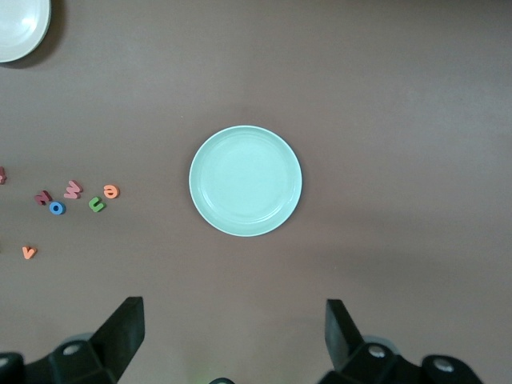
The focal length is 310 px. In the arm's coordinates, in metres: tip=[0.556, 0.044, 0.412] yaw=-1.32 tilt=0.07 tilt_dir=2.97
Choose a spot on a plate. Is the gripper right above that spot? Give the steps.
Plate: pixel (246, 176)
Going straight down, the gripper lands at: (256, 185)
Gap right in the image ≈ -0.018 m
Gap up in the image ≈ 0.017 m
Image right, in the arm's axes = (cos(yaw), sin(yaw)) = (cos(-1.32), sin(-1.32)) = (0.248, -0.969)
Image up, in the arm's axes = (-sin(yaw), cos(yaw)) = (0.969, 0.248)
Move = gap right × image right + gap up × image up = -0.018 × (0.248, -0.969) + 0.017 × (0.969, 0.248) = (0.012, 0.022) m
Target = tip + move = (0.556, 0.044) + (0.012, 0.022) = (0.568, 0.066) m
Distance to move = √(0.012² + 0.022²) = 0.025 m
Lined up (within 0.02 m)? 0.025 ≥ 0.02, so no
